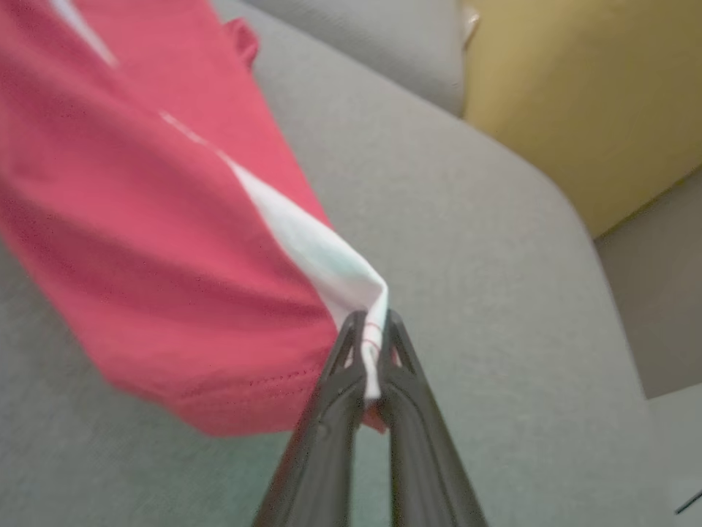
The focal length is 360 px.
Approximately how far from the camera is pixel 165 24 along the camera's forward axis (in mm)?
178

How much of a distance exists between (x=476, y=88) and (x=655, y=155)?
0.291 meters

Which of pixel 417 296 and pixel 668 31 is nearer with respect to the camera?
pixel 417 296

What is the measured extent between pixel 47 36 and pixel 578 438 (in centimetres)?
33.5

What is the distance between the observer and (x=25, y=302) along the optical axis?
5.47 inches

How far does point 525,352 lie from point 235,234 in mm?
206

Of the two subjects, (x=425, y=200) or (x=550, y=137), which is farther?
(x=550, y=137)

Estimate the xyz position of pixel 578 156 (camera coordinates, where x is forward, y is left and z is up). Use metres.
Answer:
(0.518, -0.332, 0.156)

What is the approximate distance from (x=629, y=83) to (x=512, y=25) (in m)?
0.230

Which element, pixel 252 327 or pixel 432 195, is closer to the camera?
pixel 252 327

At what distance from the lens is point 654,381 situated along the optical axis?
2.048ft

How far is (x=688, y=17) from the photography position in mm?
380

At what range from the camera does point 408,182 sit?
10.84 inches

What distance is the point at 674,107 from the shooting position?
17.44 inches

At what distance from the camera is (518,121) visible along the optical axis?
20.36 inches

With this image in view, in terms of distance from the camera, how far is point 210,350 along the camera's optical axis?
0.359 ft

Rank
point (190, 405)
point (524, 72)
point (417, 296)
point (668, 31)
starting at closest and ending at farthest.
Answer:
point (190, 405) → point (417, 296) → point (668, 31) → point (524, 72)

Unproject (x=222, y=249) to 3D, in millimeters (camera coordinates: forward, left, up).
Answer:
(115, 40, 4)

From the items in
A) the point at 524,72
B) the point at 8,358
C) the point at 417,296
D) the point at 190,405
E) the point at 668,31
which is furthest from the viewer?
the point at 524,72

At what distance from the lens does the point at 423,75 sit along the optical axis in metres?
0.556

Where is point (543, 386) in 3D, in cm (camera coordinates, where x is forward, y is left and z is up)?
(22.5, -12.7, -8.0)

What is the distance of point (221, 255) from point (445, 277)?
0.527 feet

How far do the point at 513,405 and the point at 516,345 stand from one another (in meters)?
0.042
